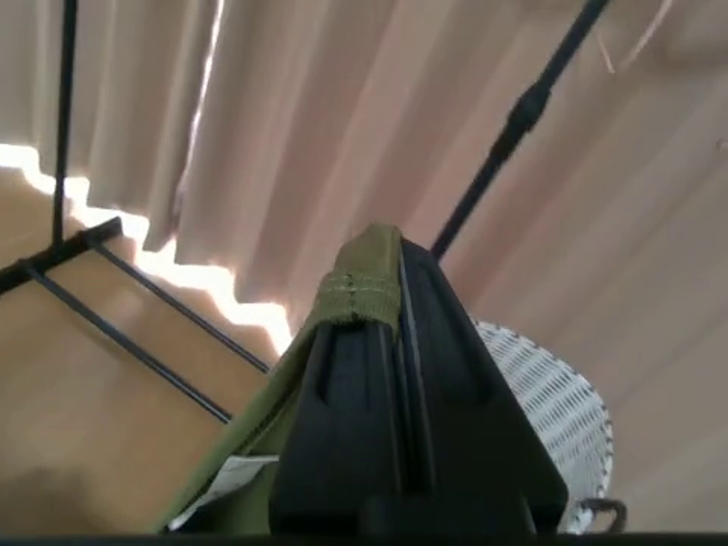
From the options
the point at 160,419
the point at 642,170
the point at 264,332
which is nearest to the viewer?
the point at 642,170

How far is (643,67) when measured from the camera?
672 mm

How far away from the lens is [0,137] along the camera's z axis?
132.0 centimetres

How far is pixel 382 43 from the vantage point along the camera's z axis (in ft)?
2.659

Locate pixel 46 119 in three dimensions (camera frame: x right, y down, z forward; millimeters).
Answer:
(-797, -387, 1207)

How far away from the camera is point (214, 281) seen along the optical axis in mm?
1248

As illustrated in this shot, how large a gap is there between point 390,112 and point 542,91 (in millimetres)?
323

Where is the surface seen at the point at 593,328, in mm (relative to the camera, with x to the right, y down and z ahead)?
(405, 98, 877)

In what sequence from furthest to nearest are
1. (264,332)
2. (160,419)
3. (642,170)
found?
(264,332)
(160,419)
(642,170)

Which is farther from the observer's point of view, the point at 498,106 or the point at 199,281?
the point at 199,281

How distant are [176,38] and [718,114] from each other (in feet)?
3.016

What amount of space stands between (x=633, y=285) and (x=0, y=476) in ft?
3.574

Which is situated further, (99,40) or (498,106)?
(99,40)

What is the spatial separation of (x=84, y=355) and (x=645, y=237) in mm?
1061

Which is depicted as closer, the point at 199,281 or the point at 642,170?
the point at 642,170

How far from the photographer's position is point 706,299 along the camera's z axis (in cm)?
77.5

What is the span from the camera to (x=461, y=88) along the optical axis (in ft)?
2.574

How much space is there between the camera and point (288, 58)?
0.875 meters

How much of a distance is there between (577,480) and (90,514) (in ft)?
2.599

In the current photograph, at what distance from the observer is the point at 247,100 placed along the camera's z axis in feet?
3.158

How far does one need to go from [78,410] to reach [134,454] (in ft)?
0.457

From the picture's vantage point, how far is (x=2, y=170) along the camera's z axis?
1259mm

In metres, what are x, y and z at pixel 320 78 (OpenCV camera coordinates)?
(-0.075, -0.341, 0.861)
